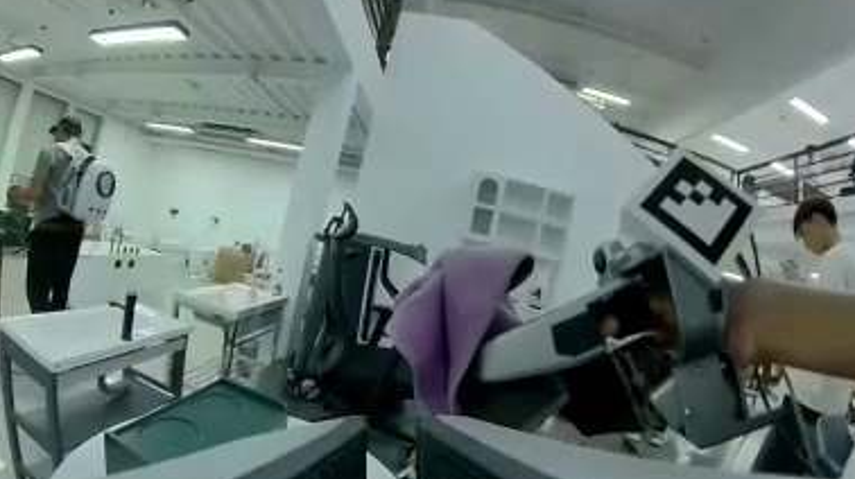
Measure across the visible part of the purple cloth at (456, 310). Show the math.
Physical size ≈ 9.1 cm
Endpoints: (414, 374), (499, 248)
Size in pixels = √((499 - 414)² + (374 - 248)²) = 152 px
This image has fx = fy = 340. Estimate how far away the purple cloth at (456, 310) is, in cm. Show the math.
Distance = focal length × physical size / size in pixels = 340 × 9.1 / 152 = 20.4 cm
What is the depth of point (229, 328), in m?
1.817
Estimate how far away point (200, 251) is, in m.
5.081
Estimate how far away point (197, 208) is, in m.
5.109
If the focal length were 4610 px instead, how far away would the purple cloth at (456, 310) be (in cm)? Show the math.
Distance = focal length × physical size / size in pixels = 4610 × 9.1 / 152 = 276.0 cm
